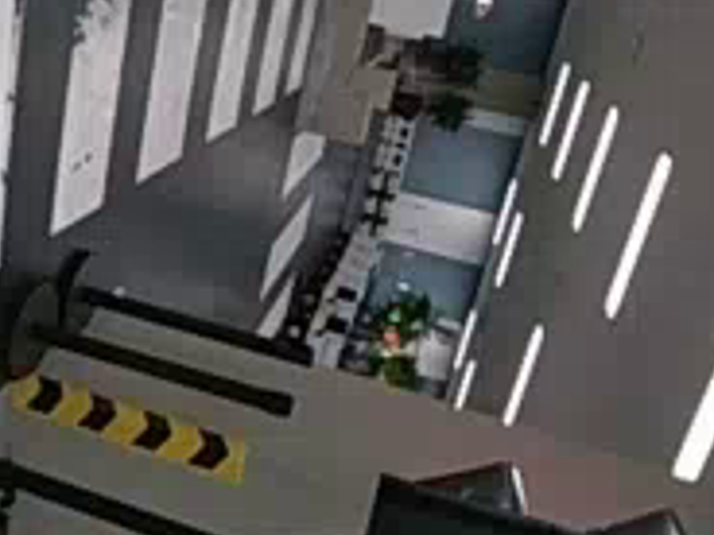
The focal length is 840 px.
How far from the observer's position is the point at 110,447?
2663 mm

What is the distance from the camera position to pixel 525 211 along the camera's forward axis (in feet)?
41.770

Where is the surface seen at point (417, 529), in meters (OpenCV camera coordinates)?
(0.113, 0.542, 1.815)

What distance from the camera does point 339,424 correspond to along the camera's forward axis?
2.983 m

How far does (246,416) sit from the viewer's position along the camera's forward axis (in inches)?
112.59

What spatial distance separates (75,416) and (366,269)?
388.78 inches

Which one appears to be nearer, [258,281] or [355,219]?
[258,281]

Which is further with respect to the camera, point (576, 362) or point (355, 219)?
point (355, 219)

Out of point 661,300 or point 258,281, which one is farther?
point 258,281

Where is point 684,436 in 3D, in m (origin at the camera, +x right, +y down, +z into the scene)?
(1.623, 0.854, 4.685)

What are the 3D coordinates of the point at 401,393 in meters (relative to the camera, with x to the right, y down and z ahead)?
(0.150, 0.476, 3.295)

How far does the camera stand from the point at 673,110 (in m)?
6.628

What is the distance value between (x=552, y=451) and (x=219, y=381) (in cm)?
130.2

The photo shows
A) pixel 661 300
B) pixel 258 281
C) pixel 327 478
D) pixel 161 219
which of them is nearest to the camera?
pixel 327 478

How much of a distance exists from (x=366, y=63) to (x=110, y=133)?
6.792 metres

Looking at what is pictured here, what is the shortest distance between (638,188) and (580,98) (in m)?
4.091

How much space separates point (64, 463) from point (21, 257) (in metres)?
0.729

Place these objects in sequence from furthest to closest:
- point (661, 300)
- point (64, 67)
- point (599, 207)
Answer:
point (599, 207)
point (661, 300)
point (64, 67)

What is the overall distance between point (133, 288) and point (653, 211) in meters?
4.117

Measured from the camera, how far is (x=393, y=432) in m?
3.023

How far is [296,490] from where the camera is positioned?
2616 millimetres

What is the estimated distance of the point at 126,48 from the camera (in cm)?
280.1

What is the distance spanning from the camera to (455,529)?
181.2 centimetres
